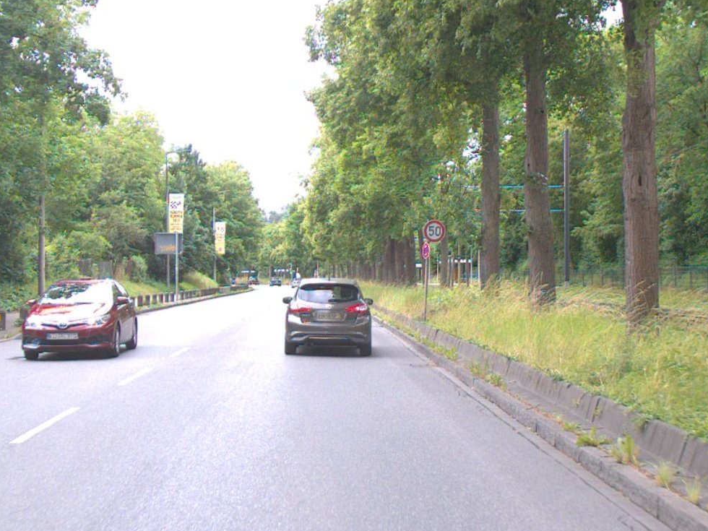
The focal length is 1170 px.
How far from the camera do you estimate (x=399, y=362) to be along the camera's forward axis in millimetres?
21906

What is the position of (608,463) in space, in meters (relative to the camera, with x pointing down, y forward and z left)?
(1.50, 9.30, -2.03)

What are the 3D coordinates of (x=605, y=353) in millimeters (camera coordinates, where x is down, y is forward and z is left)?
(1050, 14544, -3131)

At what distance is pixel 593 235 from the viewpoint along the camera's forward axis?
75876mm

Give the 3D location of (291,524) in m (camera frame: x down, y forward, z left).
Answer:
(1.54, 7.27, 0.39)

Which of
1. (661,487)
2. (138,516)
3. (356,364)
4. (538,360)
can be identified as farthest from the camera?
(356,364)

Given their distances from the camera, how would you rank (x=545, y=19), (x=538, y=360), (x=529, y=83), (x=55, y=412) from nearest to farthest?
(x=55, y=412), (x=538, y=360), (x=545, y=19), (x=529, y=83)

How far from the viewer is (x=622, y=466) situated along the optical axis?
903cm

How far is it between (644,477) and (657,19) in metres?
8.29

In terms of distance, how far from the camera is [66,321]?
22.3 meters

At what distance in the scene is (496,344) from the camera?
19905mm

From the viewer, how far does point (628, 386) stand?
11.7m

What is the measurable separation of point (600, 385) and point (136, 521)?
608cm

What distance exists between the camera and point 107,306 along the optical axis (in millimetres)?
22902

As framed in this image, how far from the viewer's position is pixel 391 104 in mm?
34029

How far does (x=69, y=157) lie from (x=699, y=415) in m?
45.7

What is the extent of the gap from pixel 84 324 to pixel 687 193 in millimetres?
42133

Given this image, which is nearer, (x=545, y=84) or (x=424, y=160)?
(x=545, y=84)

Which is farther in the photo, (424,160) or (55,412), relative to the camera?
(424,160)

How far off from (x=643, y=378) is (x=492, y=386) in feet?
14.6

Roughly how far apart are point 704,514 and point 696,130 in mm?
50719

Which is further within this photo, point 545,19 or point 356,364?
point 545,19

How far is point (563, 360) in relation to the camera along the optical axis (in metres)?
14.2
